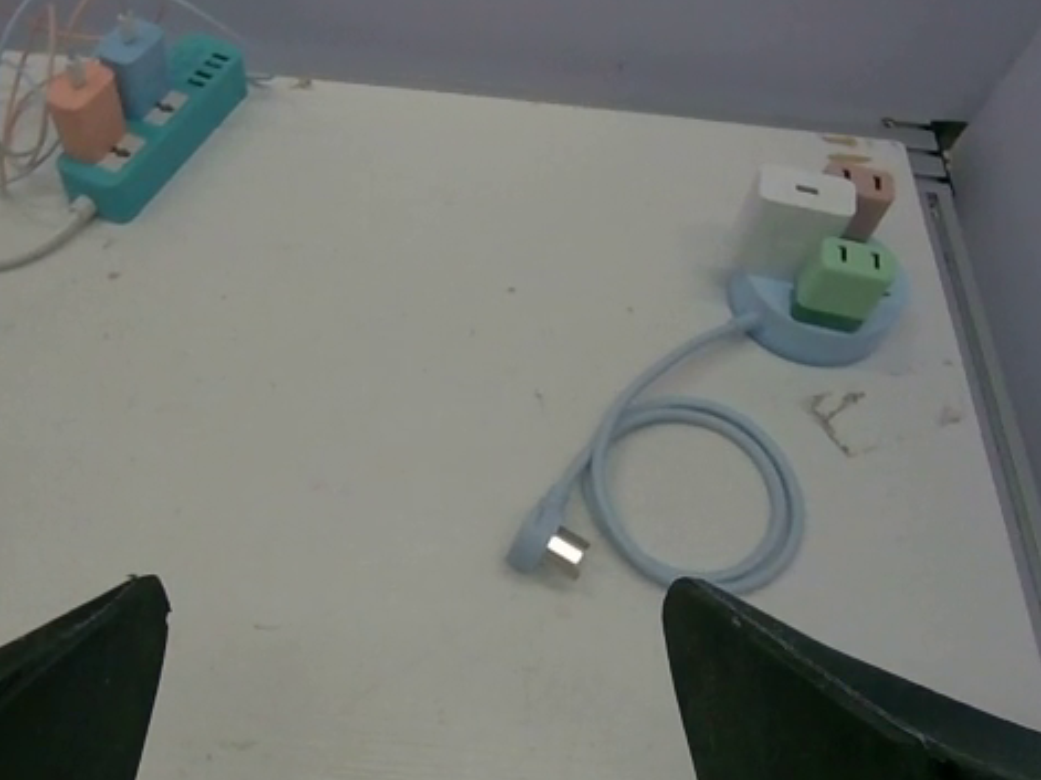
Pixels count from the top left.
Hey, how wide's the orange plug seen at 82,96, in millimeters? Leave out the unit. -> 39
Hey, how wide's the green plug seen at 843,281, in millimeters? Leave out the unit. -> 44
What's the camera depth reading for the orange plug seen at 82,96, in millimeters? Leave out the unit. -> 511
